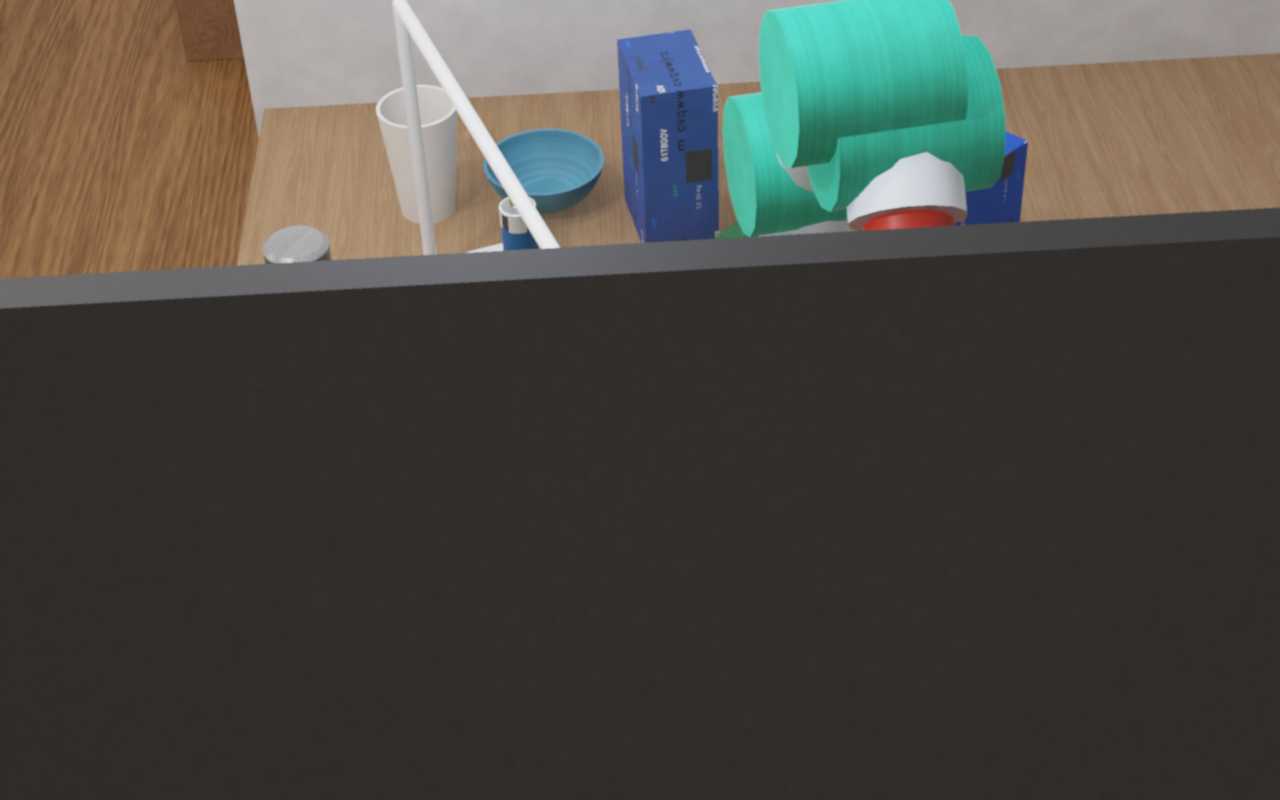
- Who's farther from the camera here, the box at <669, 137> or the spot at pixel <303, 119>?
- The spot at pixel <303, 119>.
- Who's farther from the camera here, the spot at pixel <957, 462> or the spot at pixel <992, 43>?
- The spot at pixel <992, 43>.
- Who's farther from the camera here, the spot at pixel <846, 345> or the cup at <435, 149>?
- The cup at <435, 149>.
